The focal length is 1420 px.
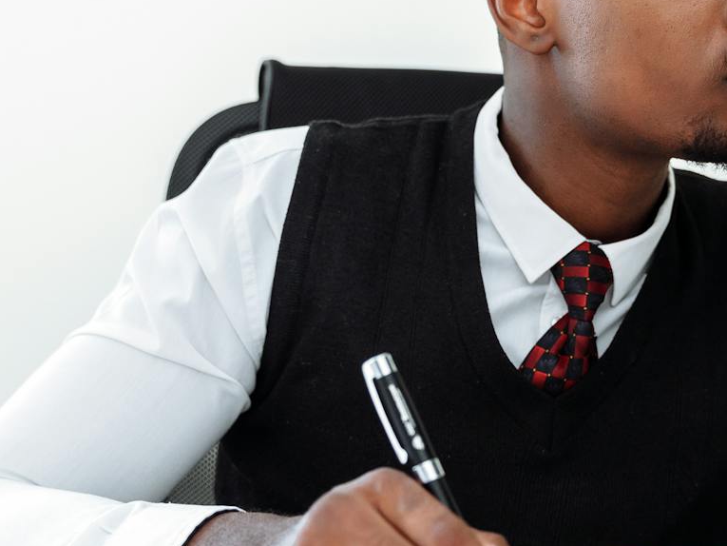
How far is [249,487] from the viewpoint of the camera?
139 cm

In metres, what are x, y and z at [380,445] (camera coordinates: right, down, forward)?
(0.02, 0.16, 1.30)

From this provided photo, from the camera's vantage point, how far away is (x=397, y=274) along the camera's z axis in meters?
1.31

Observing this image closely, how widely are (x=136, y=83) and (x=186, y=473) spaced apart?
2.14 ft

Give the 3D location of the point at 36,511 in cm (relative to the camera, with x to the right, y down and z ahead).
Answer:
(-23, 17, 104)

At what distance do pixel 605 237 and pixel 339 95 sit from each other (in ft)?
1.08

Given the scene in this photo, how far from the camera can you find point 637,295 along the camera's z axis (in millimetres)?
1317

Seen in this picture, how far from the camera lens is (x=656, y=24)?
1371 millimetres

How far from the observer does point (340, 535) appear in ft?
2.54

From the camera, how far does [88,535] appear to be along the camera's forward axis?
1.00 meters

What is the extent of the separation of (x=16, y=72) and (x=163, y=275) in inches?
27.0

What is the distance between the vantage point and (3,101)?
1.90 m

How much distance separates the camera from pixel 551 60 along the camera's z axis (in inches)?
57.6

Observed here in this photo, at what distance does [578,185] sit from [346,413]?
0.34 meters

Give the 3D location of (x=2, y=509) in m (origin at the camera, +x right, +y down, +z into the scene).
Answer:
(-0.26, 0.17, 1.05)

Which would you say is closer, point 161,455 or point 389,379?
point 389,379

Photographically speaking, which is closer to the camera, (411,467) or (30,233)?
(411,467)

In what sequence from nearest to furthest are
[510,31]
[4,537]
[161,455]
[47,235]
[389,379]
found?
[389,379] → [4,537] → [161,455] → [510,31] → [47,235]

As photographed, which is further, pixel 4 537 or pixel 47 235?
pixel 47 235

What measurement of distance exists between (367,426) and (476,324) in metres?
0.14

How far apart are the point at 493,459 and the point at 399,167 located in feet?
0.98

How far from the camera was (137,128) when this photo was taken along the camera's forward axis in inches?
75.0

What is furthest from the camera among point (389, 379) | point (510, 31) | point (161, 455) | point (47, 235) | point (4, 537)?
point (47, 235)
